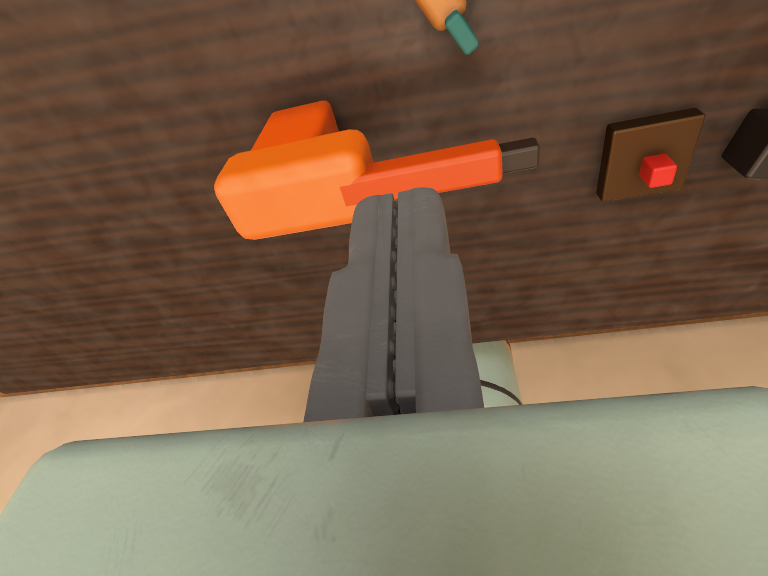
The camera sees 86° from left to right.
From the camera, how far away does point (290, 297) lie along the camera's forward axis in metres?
0.663

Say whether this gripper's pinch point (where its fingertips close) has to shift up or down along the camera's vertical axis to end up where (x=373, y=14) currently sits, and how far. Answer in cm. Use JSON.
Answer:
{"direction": "up", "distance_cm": 22.1}

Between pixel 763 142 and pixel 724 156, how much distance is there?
0.048 m

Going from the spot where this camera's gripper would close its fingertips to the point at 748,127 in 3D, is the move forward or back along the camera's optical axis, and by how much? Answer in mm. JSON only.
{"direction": "forward", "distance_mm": 305}

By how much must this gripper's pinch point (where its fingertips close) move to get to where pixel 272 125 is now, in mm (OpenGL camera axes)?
(-119, 128, -288)

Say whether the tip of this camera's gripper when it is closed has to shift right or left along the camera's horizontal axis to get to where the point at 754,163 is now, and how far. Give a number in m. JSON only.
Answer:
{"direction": "right", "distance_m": 0.380}

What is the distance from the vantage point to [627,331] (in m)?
1.878

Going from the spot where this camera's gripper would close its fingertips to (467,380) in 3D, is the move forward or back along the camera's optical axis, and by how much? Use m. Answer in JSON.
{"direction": "back", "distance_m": 0.067}

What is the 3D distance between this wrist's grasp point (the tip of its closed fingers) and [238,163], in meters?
0.284

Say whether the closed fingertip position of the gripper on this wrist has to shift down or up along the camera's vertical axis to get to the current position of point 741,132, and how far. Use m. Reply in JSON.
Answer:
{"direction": "up", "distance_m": 0.131}

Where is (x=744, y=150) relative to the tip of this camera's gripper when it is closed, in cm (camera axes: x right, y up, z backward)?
(38.0, 11.0, -30.9)

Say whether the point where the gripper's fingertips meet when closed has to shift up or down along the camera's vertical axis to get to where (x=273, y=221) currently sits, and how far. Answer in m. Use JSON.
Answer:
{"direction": "up", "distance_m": 0.024}

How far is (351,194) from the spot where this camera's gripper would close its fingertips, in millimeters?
230

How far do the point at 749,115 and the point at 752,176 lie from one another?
0.213 feet

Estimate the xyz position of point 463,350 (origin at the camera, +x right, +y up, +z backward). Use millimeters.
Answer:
(13, -10, -66)

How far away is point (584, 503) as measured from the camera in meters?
0.034

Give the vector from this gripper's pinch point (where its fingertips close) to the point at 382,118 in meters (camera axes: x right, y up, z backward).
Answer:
(-0.007, 0.151, -0.326)

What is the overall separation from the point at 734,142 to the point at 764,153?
0.042 metres

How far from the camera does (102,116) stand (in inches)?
18.28

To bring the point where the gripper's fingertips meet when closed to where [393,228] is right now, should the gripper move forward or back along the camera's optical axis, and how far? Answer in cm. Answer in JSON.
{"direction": "back", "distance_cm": 3.2}
